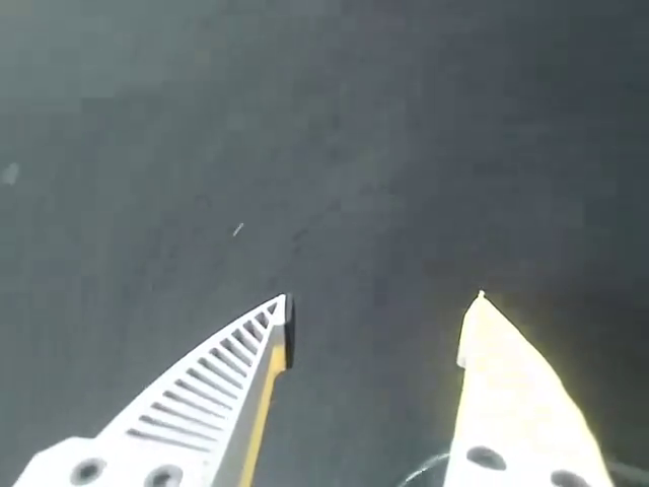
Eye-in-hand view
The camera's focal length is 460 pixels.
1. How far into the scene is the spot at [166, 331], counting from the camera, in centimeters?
23.6
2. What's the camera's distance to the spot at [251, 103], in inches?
9.7
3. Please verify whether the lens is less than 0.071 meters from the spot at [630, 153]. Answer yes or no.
No.
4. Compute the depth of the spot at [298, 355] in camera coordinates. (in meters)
0.202
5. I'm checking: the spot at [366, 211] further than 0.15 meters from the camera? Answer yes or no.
Yes.
